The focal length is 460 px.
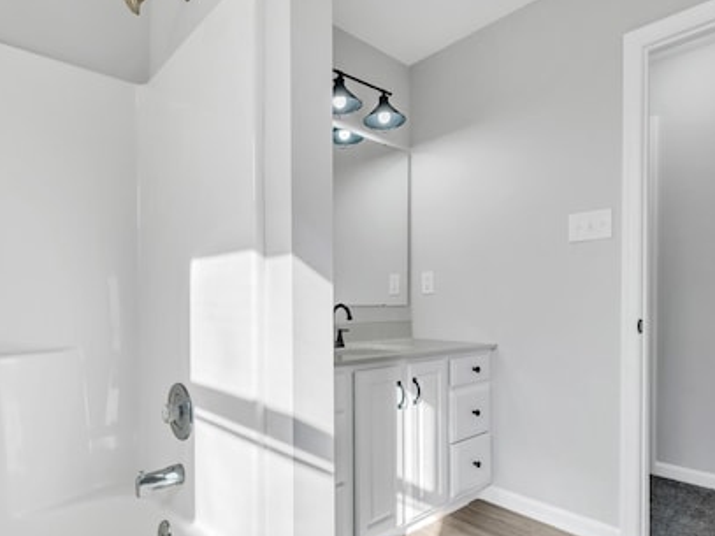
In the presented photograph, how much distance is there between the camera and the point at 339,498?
1594mm

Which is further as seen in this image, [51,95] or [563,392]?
[563,392]

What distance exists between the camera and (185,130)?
4.58 ft

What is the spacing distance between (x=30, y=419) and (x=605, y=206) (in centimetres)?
231

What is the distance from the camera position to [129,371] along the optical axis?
1.59 m

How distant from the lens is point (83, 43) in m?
1.64

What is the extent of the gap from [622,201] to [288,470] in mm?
1753

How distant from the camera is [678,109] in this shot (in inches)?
115

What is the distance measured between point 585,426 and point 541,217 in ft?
3.24

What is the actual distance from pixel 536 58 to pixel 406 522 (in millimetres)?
2229

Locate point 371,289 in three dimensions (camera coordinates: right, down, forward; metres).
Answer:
(0.07, 0.13, 2.54)

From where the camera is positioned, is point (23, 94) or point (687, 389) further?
point (687, 389)

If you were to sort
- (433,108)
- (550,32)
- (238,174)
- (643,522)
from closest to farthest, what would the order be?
1. (238,174)
2. (643,522)
3. (550,32)
4. (433,108)

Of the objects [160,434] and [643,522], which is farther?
[643,522]

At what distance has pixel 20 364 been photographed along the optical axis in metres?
1.33

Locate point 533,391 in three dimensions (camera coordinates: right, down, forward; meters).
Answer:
(0.86, 0.61, 2.27)

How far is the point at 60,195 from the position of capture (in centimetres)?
149

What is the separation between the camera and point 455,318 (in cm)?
261

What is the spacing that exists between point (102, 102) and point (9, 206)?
0.48 metres

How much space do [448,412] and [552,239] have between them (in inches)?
37.3

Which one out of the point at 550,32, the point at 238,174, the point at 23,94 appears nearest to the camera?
the point at 238,174

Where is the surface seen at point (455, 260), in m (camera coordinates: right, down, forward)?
(0.54, -0.03, 2.63)

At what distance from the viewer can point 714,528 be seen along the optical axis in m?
2.11
